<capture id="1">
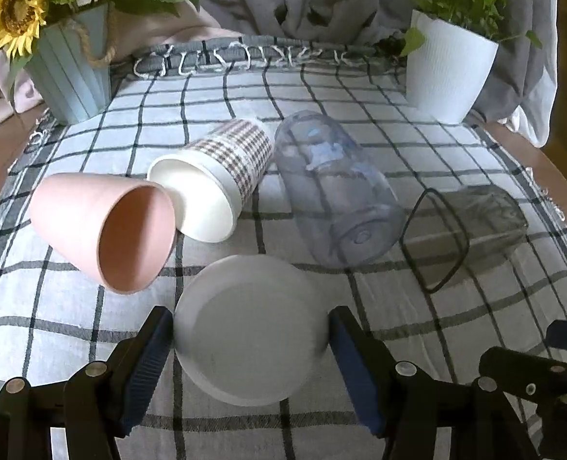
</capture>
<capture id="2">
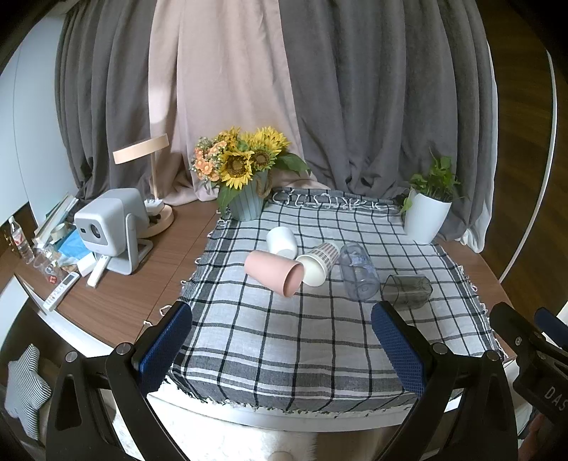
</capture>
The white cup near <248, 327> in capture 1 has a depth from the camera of 10.1 cm.
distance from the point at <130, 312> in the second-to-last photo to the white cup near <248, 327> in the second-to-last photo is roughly 11.5 cm
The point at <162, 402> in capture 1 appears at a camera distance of 13.8 cm.
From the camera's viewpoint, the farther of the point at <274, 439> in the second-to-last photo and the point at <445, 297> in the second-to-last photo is the point at <445, 297> in the second-to-last photo.
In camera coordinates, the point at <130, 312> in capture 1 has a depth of 17.2 cm.
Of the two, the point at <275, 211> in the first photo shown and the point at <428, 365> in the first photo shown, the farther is the point at <275, 211> in the first photo shown.
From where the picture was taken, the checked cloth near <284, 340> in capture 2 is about 33.9 cm away.
